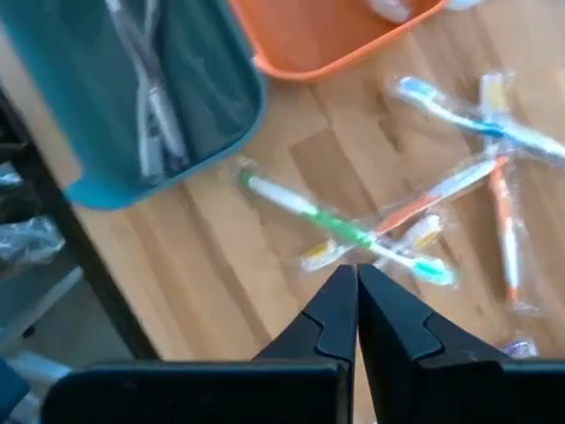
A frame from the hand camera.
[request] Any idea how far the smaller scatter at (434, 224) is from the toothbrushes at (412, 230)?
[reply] 1.9 centimeters
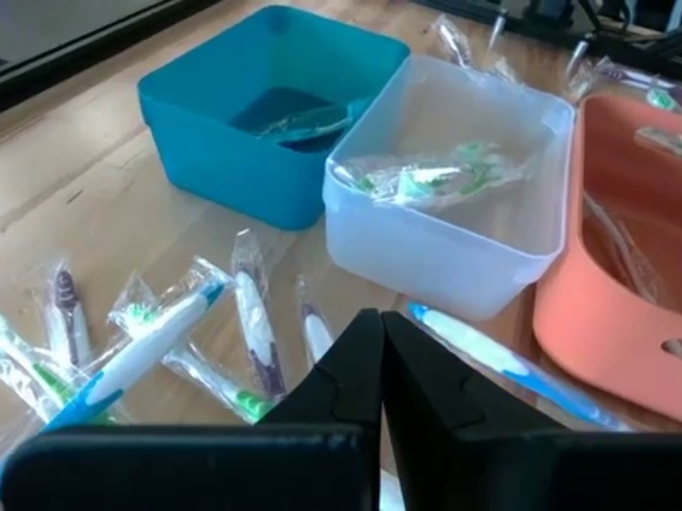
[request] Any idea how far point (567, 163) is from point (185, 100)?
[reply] 25.1 centimeters
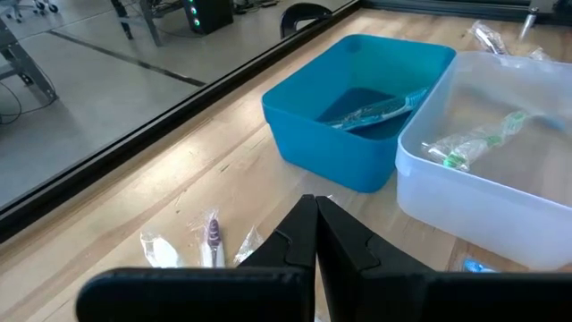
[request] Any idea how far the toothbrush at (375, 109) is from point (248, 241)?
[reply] 21.5 centimeters
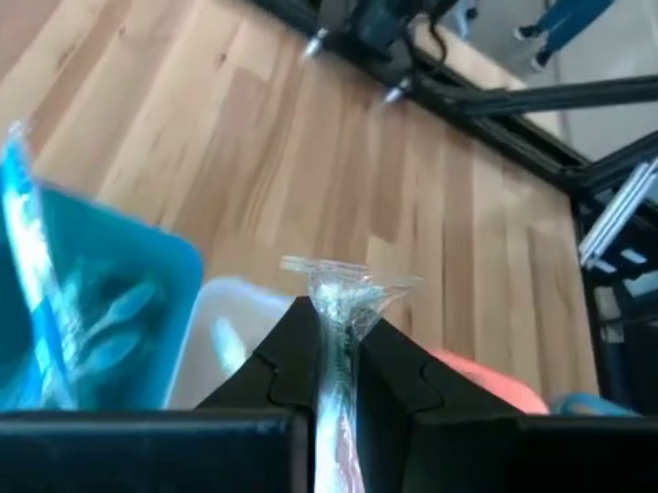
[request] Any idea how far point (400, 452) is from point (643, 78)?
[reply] 57.0 centimeters
